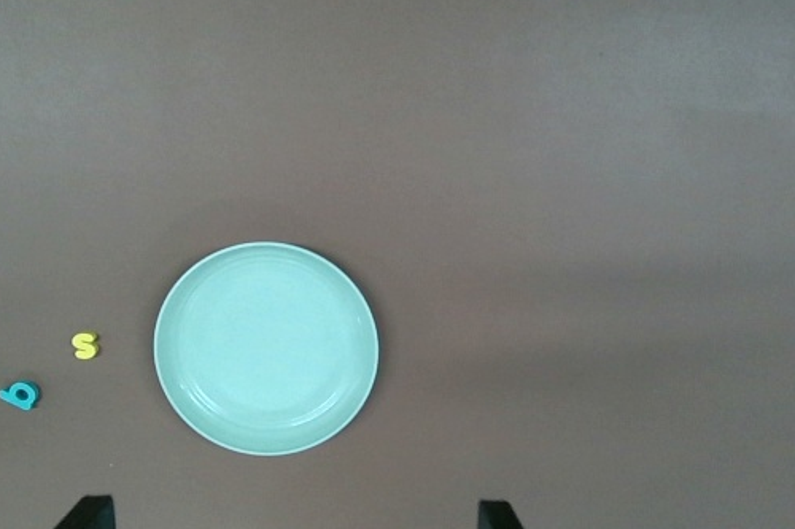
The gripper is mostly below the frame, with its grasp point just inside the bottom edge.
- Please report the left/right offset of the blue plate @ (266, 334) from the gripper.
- left 5.5 centimetres
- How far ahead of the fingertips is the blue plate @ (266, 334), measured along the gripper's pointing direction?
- 39.6 centimetres
